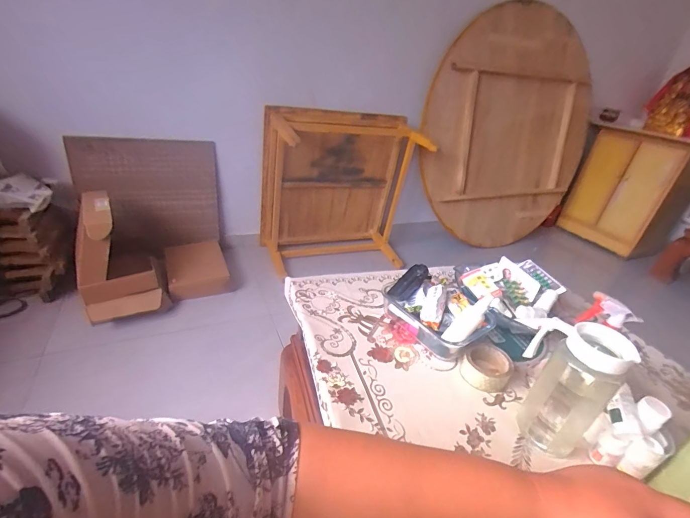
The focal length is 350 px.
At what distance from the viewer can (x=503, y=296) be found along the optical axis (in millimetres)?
775

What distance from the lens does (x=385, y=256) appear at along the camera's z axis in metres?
2.131

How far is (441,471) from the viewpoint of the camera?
0.944 ft

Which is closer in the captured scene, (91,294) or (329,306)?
(329,306)

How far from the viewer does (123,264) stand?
1.590 meters

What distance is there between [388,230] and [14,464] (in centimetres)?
206.5

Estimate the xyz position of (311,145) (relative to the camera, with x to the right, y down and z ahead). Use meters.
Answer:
(-0.166, -0.561, 1.702)

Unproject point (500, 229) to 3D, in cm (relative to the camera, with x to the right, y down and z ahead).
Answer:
(108.4, -20.8, 240.8)

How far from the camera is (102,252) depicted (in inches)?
48.72

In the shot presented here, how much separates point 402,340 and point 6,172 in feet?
5.381

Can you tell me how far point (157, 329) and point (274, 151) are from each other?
3.019 ft

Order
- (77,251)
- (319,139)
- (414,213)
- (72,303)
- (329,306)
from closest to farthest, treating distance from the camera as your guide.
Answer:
1. (329,306)
2. (77,251)
3. (72,303)
4. (319,139)
5. (414,213)

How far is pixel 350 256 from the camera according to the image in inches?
83.00

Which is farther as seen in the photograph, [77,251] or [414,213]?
[414,213]

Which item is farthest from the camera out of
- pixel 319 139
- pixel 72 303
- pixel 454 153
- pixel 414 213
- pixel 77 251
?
pixel 414 213

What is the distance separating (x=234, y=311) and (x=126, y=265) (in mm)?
569

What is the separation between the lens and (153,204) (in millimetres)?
1683

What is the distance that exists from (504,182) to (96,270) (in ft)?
7.763

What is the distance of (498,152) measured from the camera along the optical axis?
226.1 cm

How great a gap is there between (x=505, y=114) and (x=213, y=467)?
236.8 centimetres

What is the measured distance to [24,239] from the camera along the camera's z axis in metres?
1.339

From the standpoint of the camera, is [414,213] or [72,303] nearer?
[72,303]

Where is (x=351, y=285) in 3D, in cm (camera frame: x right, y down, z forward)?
(1.7, 6.8, 88.7)
